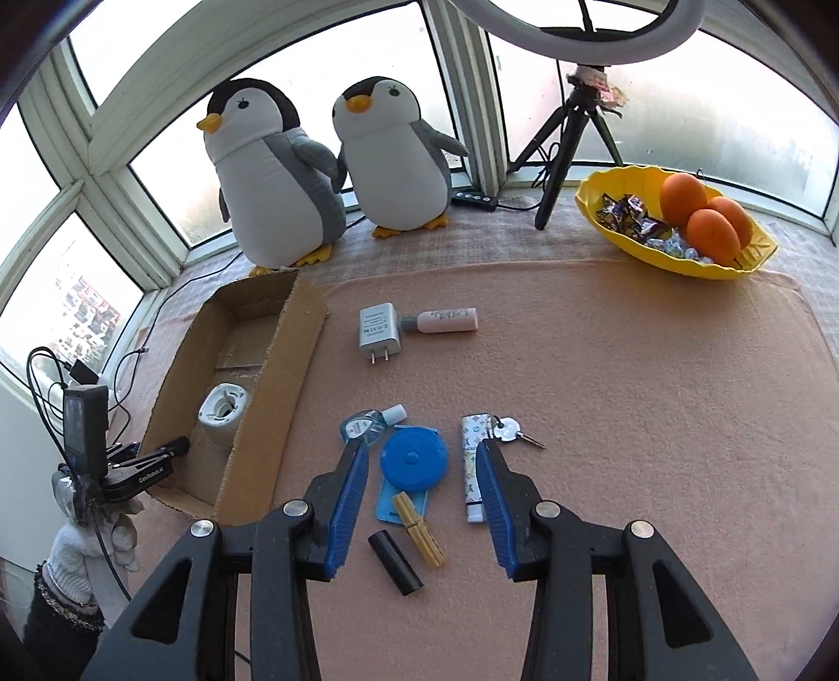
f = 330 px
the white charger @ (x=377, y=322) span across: 3.7 cm
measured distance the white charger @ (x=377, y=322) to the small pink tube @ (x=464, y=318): 8.1 cm
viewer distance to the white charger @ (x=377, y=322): 30.0 cm
